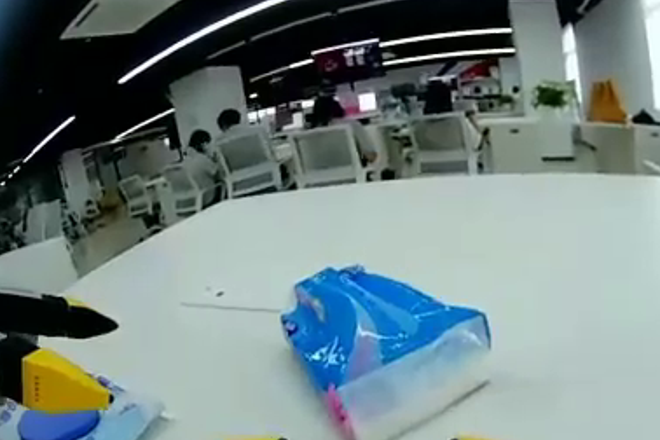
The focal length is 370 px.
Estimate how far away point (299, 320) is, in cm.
28.3
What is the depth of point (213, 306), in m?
0.42
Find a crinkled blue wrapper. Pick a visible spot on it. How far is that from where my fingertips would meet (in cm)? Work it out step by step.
Where the fingertips would meet: pixel (395, 426), depth ≈ 12.8 cm
Crinkled blue wrapper: pixel (388, 353), depth ≈ 19.5 cm
Forward = object depth - fingertip depth = 19.5 - 12.8 = 6.7 cm
Right of the fingertips ≈ 0.1 cm
Down from the fingertips ≈ -1.4 cm
Total distance = sqrt(forward^2 + right^2 + down^2) = sqrt(6.7^2 + 0.1^2 + (-1.4)^2) = 6.8 cm
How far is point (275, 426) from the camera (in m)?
0.23
